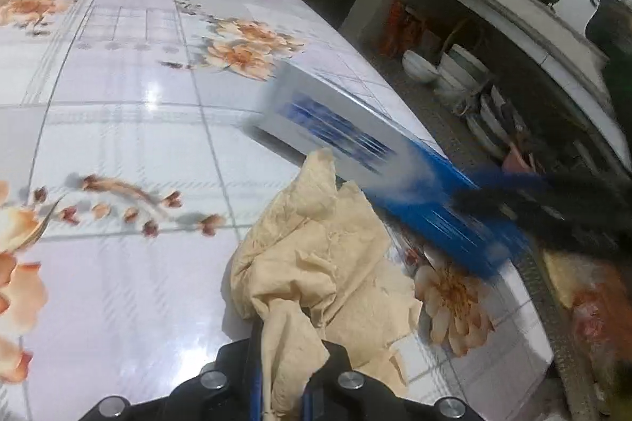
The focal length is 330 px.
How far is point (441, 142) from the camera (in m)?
0.772
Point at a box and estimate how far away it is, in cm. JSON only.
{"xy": [367, 160], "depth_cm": 19.2}
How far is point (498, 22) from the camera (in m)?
0.510
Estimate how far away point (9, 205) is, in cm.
10.8
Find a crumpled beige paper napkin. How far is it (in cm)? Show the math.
Position in the image: (324, 267)
Edges: (234, 310), (408, 336)
Apparent size = sqrt((408 - 234)^2 + (336 - 310)^2) = 176 px
Physical size: about 6.9 cm
Depth = focal length * physical size / apparent size = 330 * 6.9 / 176 = 12.9 cm
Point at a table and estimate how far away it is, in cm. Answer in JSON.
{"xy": [68, 122], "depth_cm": 14.7}
